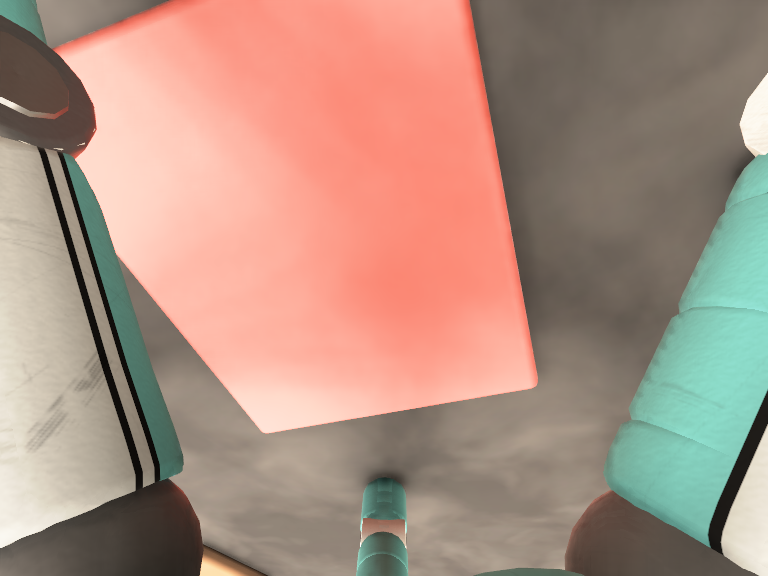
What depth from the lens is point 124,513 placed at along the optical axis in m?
0.040

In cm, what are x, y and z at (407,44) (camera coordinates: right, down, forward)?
(0.4, -4.6, 9.0)

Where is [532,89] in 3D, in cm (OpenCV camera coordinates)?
(3.1, -4.2, 10.0)

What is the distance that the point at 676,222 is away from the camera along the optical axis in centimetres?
11.9

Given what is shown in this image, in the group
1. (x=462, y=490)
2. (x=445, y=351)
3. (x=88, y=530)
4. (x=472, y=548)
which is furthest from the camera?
(x=472, y=548)

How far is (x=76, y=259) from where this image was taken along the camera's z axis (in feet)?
0.151

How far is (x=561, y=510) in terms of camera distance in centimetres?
21.4

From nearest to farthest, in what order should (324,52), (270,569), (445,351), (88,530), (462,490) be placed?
1. (88,530)
2. (324,52)
3. (445,351)
4. (462,490)
5. (270,569)

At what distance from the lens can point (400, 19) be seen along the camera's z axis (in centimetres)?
8.7

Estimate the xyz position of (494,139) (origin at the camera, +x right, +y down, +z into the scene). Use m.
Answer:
(0.024, -0.032, 0.104)

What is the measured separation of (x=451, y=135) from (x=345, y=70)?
0.083ft

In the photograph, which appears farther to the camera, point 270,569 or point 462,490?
point 270,569

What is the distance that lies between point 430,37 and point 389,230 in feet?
0.142

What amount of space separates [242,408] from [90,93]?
113mm

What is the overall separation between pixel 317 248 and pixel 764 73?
0.337 feet

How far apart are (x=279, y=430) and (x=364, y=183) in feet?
0.340

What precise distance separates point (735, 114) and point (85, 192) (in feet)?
0.400

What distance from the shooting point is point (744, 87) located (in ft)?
0.322

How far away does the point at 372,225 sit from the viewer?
0.115m

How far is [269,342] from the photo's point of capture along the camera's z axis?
142mm

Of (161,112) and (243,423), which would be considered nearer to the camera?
(161,112)

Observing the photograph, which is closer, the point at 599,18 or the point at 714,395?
the point at 714,395

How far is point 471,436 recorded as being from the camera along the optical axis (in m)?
0.180
